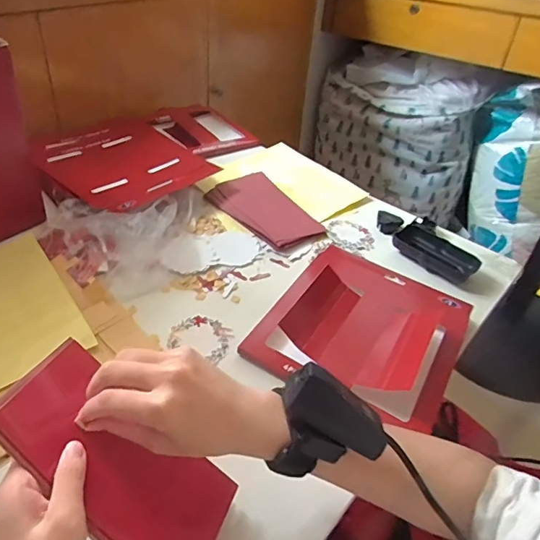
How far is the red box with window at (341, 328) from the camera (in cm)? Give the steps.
Edge pixels: (243, 339), (435, 422)
Actual size ~ 23.7 cm
Apparent size = sqrt((435 - 243)**2 + (422 - 339)**2) = 209 px
Focal length ~ 460 px
Depth = focal length * actual size / apparent size = 460 * 23.7 / 209 = 52.2 cm
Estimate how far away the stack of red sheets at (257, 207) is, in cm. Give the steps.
Edge pixels: (205, 194), (325, 230)
Actual size ~ 19.0 cm
Apparent size = sqrt((325 - 205)**2 + (230 - 194)**2) = 125 px
Depth = focal length * actual size / apparent size = 460 * 19.0 / 125 = 69.9 cm
